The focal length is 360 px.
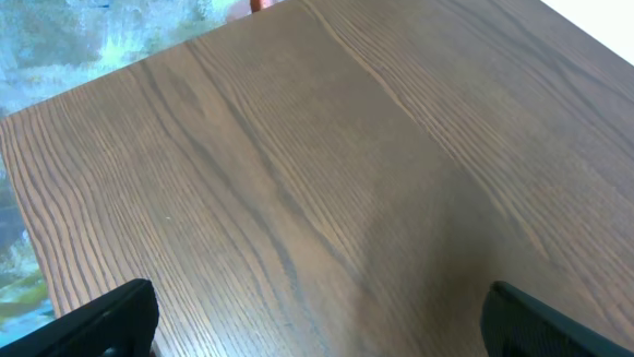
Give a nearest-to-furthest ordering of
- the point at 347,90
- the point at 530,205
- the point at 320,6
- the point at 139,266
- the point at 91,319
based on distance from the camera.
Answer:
the point at 91,319
the point at 139,266
the point at 530,205
the point at 347,90
the point at 320,6

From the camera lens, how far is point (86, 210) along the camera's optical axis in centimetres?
39.8

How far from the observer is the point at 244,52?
512 millimetres

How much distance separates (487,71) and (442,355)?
1.264 feet

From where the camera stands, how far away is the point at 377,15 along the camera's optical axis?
555 mm

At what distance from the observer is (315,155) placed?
17.17 inches

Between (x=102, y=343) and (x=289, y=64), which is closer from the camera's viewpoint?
(x=102, y=343)

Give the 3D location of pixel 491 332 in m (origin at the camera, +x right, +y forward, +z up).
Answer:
(0.045, 0.091, -0.040)

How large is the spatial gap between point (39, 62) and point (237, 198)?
331 millimetres

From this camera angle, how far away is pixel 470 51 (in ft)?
1.719

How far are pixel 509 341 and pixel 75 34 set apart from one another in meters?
0.572

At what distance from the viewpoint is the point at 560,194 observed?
419 mm

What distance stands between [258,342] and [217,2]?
479 millimetres

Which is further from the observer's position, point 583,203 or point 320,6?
point 320,6

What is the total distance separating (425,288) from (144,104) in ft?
1.356

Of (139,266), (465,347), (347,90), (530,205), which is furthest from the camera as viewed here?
(347,90)

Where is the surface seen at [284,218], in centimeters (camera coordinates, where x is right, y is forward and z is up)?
(-3.7, 39.8, -4.5)

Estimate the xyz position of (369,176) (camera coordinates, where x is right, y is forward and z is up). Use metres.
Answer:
(0.063, 0.425, 0.003)

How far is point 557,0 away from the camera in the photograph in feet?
1.871

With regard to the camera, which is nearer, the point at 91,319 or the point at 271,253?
the point at 91,319

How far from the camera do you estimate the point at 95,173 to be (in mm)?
419

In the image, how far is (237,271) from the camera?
1.218 ft

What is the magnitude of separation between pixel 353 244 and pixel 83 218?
0.988 feet
